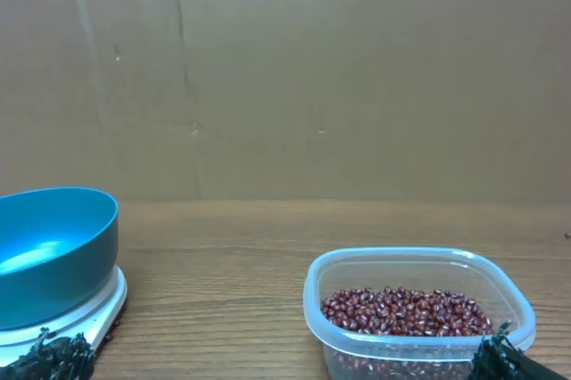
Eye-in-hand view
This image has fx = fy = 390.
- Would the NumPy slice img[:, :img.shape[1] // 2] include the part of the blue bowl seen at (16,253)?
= yes
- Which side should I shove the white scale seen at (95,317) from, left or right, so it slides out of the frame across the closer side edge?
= right
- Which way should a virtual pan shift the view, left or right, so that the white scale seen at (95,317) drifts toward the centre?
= left
